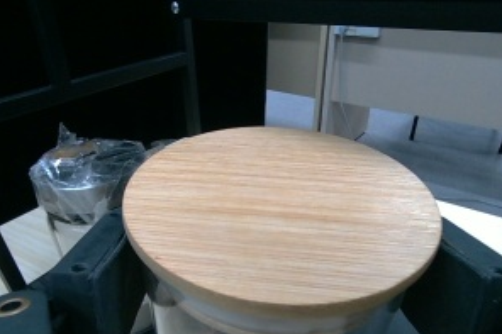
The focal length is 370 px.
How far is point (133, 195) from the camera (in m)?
0.08
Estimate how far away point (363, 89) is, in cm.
150.0
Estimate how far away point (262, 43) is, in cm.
124.0
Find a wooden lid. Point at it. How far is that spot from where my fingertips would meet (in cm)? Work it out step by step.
Where the fingertips would meet: at (262, 223), depth ≈ 11.2 cm
Wooden lid: at (282, 222), depth ≈ 7.0 cm
Ahead = object depth - fingertip depth = 7.0 - 11.2 = -4.2 cm
Right of the fingertips ≈ 0.0 cm
Down from the fingertips ≈ -0.3 cm
Straight-line distance = √(ahead² + right² + down²) = √((-4.2)² + 0.0² + (-0.3)²) = 4.2 cm
